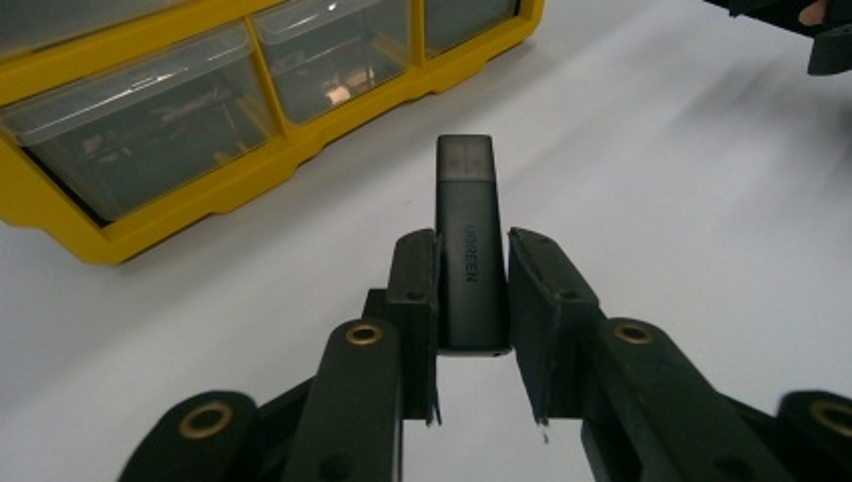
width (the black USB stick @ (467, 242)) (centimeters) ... 1.3
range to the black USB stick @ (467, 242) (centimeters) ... 9.6
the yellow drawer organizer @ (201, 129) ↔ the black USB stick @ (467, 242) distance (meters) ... 0.220
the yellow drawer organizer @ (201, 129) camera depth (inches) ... 10.0
